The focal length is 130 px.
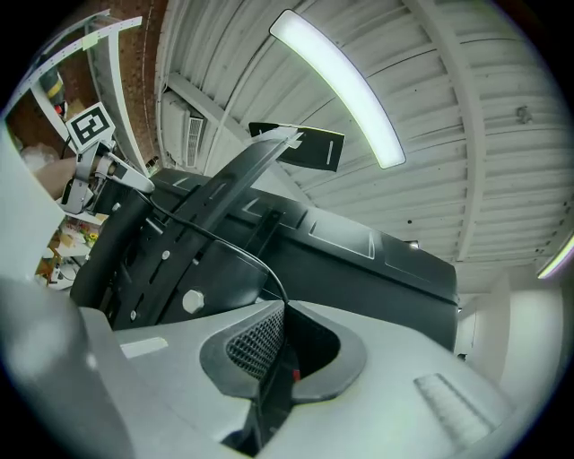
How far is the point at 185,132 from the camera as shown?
141.9cm

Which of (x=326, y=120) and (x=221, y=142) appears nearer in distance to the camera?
(x=326, y=120)

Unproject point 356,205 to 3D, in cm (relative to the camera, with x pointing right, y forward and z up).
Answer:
(91.6, 168.3, 34.1)

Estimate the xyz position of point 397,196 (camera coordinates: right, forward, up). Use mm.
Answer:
(1243, 1266, 391)

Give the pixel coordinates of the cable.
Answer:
(224, 243)

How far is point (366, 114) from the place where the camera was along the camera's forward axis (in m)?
0.59

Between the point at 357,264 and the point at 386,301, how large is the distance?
0.259ft

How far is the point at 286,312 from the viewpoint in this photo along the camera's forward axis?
103mm

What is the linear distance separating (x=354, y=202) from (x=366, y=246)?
1.63 meters

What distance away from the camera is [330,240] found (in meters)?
0.24

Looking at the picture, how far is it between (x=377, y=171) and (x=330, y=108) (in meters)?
0.75

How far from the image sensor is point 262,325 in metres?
0.08

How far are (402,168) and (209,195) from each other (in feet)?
5.13

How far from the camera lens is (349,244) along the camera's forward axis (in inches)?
9.41

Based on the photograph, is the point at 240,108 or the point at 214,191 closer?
the point at 214,191

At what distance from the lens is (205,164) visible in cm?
229.2

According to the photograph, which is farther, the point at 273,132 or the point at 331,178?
the point at 331,178

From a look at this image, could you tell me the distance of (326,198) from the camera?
1.83 m
